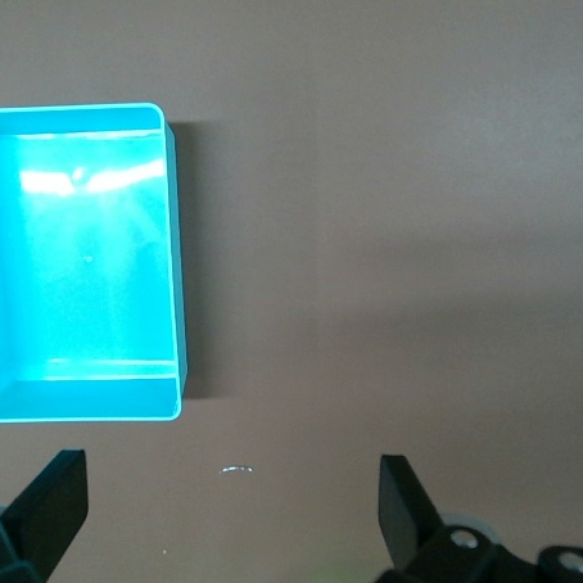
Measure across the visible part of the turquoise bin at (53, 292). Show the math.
Real span ~ 32.2 cm
Edges: (44, 108), (60, 420)
Apparent span = sqrt((60 - 44)**2 + (420 - 108)**2) = 312 px
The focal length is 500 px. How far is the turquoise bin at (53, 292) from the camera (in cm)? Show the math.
Distance from the camera = focal length * real span / apparent span = 500 * 32.2 / 312 = 51.6 cm
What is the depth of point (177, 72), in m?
0.56
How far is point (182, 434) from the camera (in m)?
0.64
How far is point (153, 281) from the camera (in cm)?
60.4
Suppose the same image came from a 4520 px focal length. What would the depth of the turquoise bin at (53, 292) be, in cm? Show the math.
Distance from the camera = focal length * real span / apparent span = 4520 * 32.2 / 312 = 466.5 cm
